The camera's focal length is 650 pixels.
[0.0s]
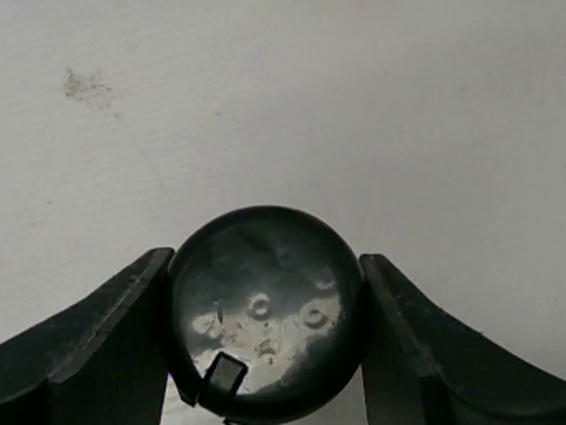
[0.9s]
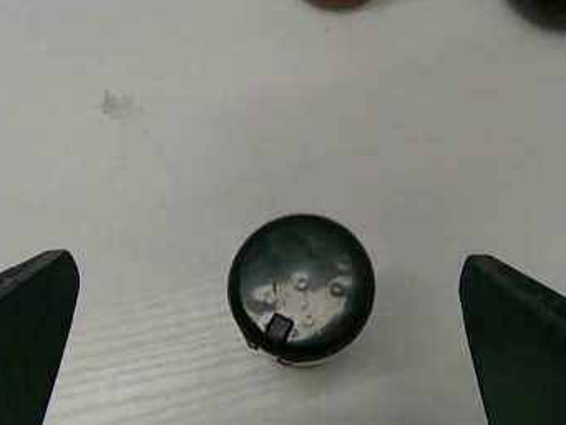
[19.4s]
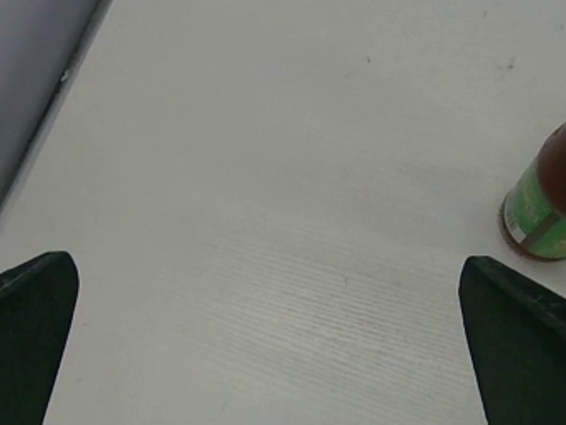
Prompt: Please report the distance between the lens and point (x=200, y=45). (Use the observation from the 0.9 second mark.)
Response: 0.314 m.

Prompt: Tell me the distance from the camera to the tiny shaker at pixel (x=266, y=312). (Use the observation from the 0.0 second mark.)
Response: 0.118 m.

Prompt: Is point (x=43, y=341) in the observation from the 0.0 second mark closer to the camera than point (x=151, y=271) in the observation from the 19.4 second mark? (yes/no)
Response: Yes.

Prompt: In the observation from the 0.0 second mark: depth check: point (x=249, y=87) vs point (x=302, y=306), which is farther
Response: Point (x=249, y=87).

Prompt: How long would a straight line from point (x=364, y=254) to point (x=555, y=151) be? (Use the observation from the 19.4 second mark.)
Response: 0.139 m.

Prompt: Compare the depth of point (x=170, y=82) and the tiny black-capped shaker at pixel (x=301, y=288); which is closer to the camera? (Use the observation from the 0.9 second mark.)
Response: The tiny black-capped shaker at pixel (x=301, y=288).

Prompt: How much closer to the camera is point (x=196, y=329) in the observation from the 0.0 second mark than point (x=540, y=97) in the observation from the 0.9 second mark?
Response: 0.185 m.

